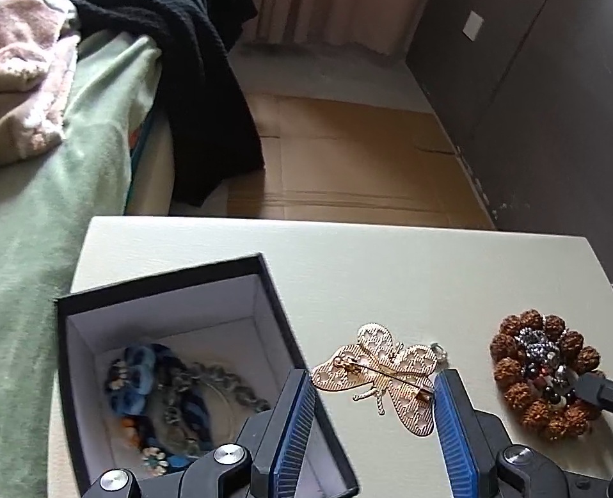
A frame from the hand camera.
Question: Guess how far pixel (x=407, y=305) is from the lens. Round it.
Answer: 0.25 m.

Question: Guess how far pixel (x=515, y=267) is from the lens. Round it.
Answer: 0.28 m.

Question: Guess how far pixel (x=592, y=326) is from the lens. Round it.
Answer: 0.25 m.

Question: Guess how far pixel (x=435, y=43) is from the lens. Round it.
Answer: 1.27 m.

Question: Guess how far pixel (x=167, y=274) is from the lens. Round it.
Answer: 0.17 m.

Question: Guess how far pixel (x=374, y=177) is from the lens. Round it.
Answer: 1.01 m.

